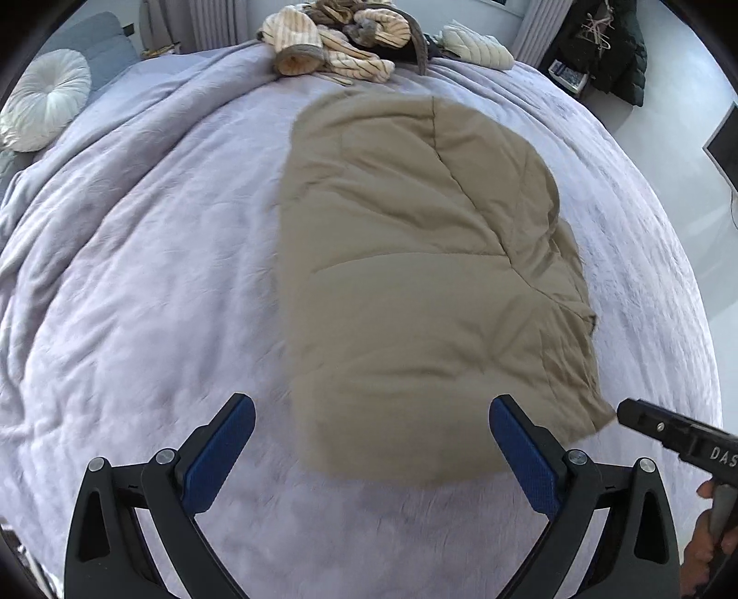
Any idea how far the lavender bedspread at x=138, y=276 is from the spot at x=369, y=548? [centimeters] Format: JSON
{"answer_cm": 35.1}
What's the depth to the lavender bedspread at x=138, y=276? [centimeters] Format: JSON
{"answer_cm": 24.8}
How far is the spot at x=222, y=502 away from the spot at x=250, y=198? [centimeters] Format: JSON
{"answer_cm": 31.0}
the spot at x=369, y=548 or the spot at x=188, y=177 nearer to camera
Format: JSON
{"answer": "spot at x=369, y=548"}
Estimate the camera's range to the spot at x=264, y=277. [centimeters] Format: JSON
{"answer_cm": 25.5}
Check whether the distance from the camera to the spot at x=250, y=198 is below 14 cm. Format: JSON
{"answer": false}
